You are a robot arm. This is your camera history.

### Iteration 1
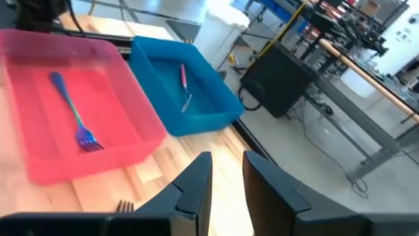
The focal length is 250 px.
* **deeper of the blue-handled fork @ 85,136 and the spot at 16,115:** blue-handled fork @ 85,136
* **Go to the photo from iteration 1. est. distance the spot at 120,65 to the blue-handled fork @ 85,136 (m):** 0.16
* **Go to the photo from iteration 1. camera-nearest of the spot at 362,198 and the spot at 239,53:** spot at 362,198

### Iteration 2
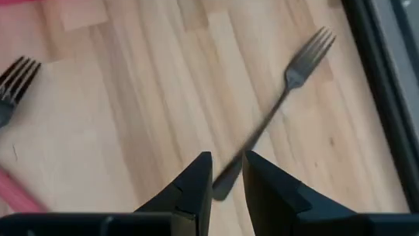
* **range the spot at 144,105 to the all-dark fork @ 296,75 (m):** 0.16
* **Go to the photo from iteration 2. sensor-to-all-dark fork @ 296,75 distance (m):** 0.27
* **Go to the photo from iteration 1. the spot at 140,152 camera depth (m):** 0.38
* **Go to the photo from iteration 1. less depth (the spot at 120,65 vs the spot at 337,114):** spot at 120,65
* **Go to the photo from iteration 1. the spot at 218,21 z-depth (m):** 2.29
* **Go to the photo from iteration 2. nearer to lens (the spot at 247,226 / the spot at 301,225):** spot at 301,225
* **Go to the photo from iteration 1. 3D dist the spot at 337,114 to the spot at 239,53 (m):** 1.45
